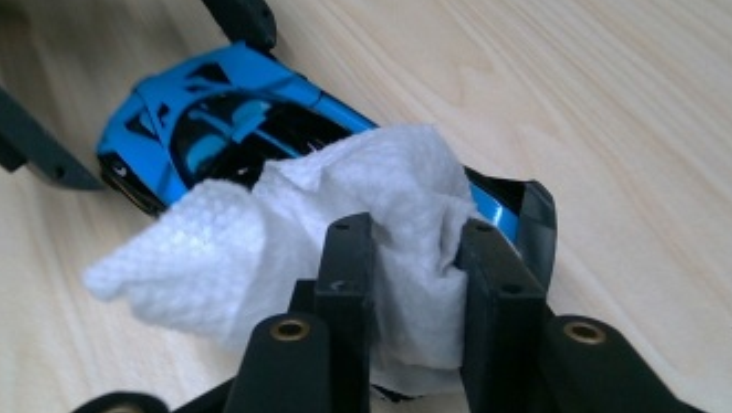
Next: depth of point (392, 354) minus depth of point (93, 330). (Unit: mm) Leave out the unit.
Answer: -51
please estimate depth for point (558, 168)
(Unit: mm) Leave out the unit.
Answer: 171
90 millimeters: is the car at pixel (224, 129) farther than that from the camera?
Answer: Yes.
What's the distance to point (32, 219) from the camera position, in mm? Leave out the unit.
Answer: 160
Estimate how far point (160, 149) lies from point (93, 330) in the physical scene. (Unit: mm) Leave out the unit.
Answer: 58
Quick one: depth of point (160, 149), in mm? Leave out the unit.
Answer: 147
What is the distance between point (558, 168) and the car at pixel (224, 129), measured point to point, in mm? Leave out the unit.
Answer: 115
